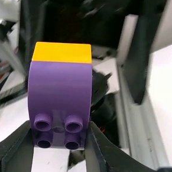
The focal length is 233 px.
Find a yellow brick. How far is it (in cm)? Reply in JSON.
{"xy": [62, 52], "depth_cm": 12.5}
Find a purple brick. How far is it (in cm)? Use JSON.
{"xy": [58, 101], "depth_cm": 11.6}
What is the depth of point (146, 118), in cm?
52.6
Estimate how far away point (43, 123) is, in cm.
12.3
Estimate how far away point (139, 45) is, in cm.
18.0
